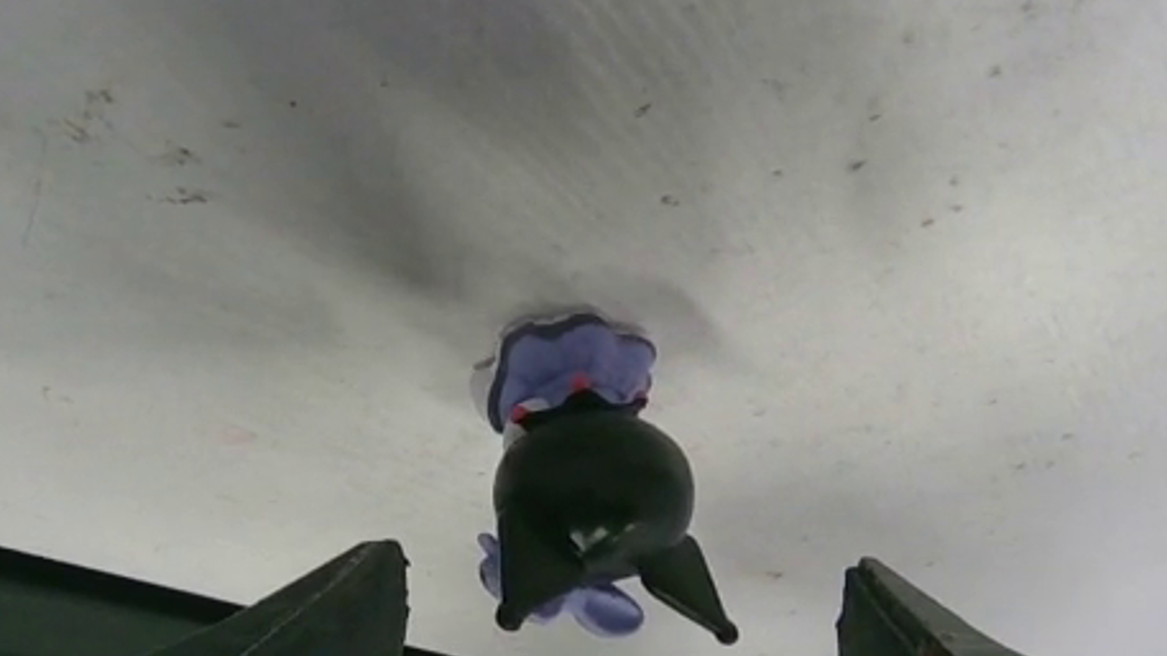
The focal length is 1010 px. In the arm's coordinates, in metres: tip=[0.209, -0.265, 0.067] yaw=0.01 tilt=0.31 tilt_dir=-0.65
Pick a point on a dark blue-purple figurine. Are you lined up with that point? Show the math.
Dark blue-purple figurine: pixel (591, 493)
Going straight down, the gripper lands at: (587, 445)
Error right in the picture ~ 0.000 m
Error up in the picture ~ -0.005 m
Picture right, in the arm's axes = (cos(yaw), sin(yaw)) = (cos(0.01), sin(0.01)) = (1.000, 0.010)
Picture up, in the arm's axes = (-sin(yaw), cos(yaw)) = (-0.010, 1.000)
Move = error right * picture right + error up * picture up = 0.000 * (1.000, 0.010) + (-0.005) * (-0.010, 1.000) = (0.000, -0.005) m
Goal = tip + move = (0.209, -0.265) + (0.000, -0.005) = (0.209, -0.270) m
Distance to move = sqrt(0.000**2 + (-0.005)**2) = 0.005 m
Lined up (within 0.02 m)? 0.005 < 0.02, so yes
